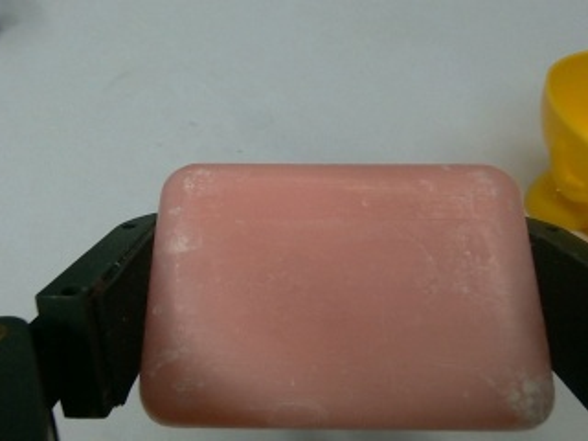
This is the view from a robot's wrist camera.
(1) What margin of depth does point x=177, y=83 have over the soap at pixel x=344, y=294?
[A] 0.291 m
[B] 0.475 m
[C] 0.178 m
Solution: C
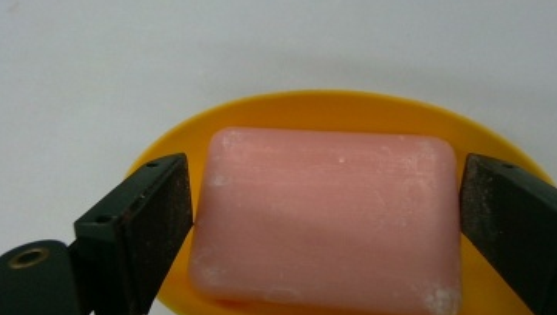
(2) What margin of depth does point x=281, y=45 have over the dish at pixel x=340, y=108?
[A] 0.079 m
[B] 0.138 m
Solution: A
